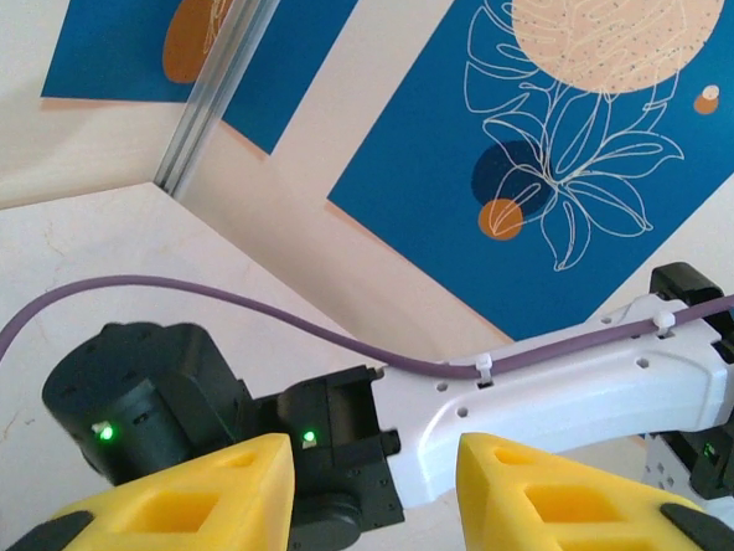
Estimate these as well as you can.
### Work out whether the spot at pixel x=50, y=88 or the spot at pixel x=651, y=148 is the more distant one.
spot at pixel x=651, y=148

### Estimate how far from the lens the spot at pixel x=732, y=233 is. Report lengths in centimeters. Digits only.
63.0

### For this image, is the camera closer to the spot at pixel x=21, y=274 or not, when compared with the spot at pixel x=225, y=145?
Yes

### Which is further into the scene, the spot at pixel x=644, y=307 or the spot at pixel x=226, y=36?
spot at pixel x=226, y=36

